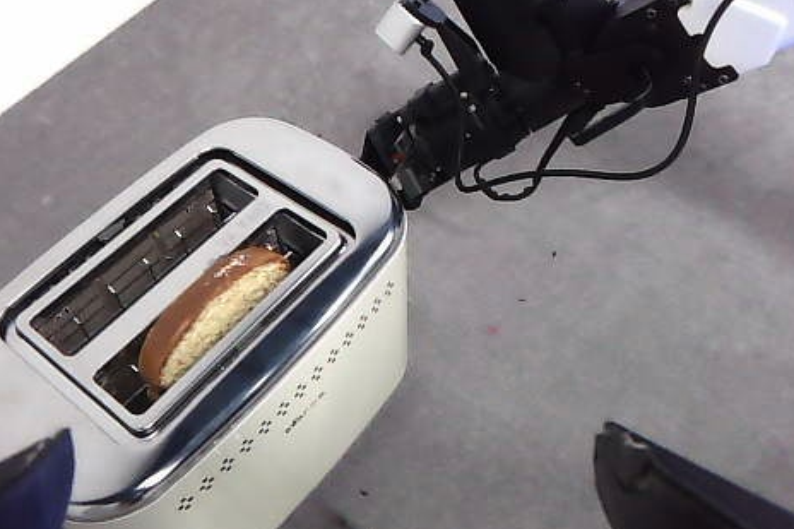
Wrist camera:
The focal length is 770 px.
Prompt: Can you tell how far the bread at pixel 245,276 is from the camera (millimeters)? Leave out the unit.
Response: 409

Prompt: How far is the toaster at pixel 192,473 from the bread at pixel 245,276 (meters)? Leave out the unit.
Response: 0.10

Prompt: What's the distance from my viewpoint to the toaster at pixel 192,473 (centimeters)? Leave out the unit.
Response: 37

